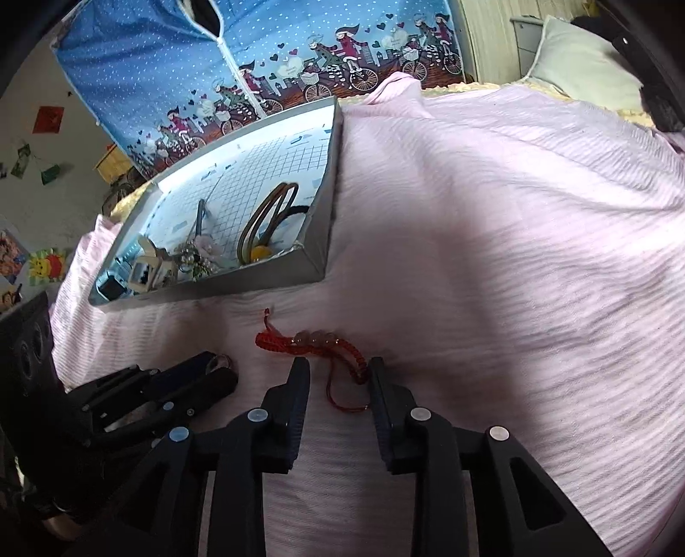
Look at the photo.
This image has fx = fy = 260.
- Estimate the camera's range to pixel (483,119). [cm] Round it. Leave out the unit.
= 18
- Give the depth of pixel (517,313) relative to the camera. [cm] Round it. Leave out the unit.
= 10
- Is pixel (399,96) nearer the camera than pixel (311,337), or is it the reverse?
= pixel (311,337)
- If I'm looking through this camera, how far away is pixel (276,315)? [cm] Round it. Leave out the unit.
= 15
